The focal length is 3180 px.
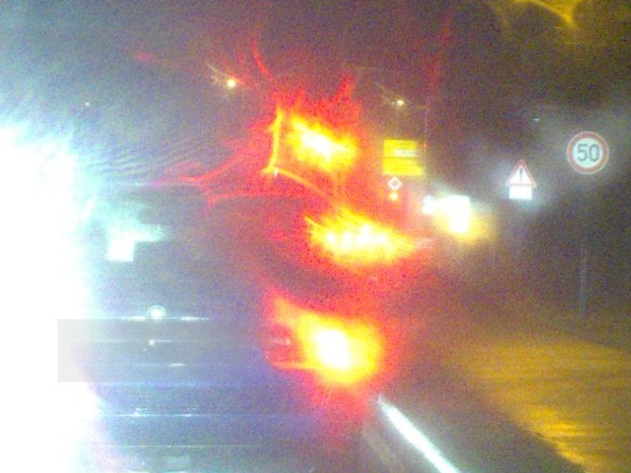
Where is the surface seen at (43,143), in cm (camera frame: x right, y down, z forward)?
(-111, -38, 1296)

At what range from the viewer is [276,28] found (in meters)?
13.0

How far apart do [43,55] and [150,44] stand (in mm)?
444

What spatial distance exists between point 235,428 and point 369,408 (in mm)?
564

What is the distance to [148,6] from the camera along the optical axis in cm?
1291

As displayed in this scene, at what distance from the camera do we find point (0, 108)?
42.4 ft

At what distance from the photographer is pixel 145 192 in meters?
13.1

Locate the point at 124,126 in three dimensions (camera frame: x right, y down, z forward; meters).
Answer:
(-0.78, -0.45, 13.03)

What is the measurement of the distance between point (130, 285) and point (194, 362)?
41 centimetres

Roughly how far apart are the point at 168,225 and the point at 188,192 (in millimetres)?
264

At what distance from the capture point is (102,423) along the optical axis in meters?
12.9

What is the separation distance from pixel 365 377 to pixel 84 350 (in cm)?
118

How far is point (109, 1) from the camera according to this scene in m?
13.1

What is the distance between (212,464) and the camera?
1292 cm

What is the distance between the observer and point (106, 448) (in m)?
12.9

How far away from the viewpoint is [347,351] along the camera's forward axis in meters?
13.1

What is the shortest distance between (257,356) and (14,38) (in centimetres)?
162

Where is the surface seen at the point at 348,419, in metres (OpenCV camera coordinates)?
(0.14, 0.75, 13.05)
